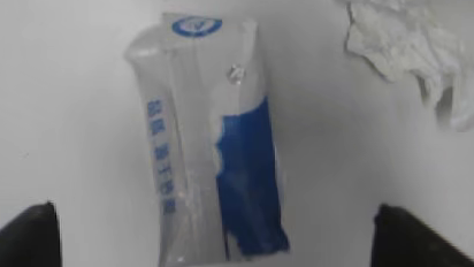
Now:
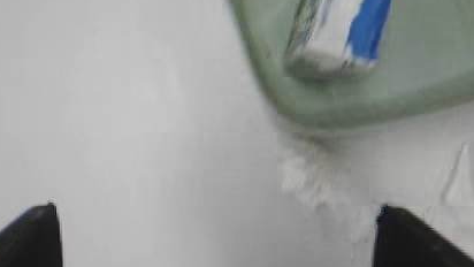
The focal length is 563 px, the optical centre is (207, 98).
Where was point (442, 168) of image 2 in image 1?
out of view
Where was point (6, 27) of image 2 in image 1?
out of view
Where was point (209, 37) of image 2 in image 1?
out of view
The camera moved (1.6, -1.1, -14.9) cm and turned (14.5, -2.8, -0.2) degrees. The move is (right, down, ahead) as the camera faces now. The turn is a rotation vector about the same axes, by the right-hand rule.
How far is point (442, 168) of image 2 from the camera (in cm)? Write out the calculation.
In image 1: out of view, so can't triangulate
Estimated depth: about 39.0 cm
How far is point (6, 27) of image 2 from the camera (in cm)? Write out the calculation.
In image 1: out of view, so can't triangulate
Estimated depth: about 40.7 cm
